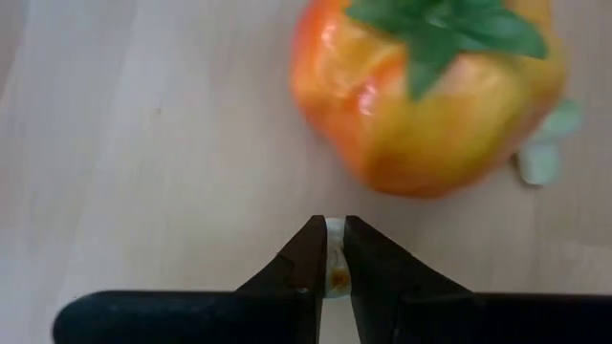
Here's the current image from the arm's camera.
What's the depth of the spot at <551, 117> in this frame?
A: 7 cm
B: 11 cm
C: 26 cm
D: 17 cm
B
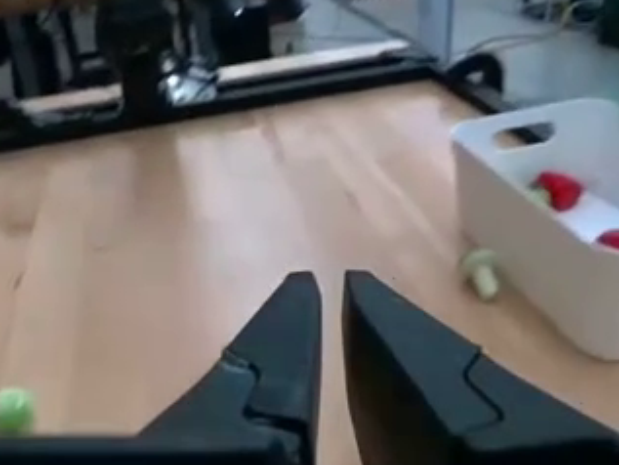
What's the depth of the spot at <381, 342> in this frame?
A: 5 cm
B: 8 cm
B
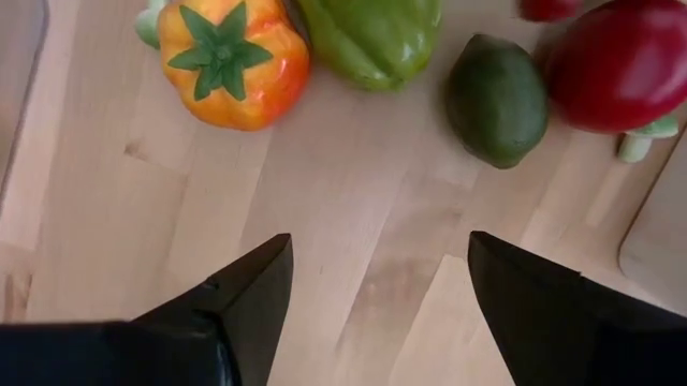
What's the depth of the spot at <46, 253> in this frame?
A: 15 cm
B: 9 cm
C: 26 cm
C
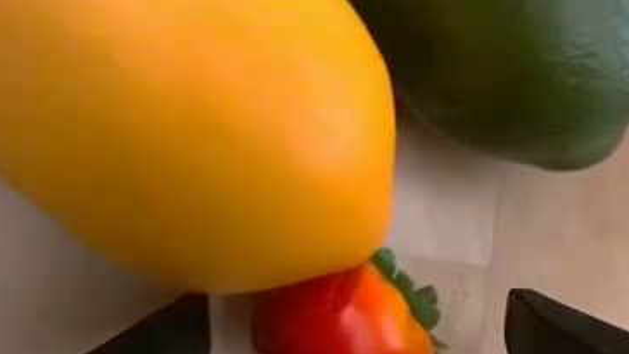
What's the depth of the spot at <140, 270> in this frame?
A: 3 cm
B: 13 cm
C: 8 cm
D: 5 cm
C
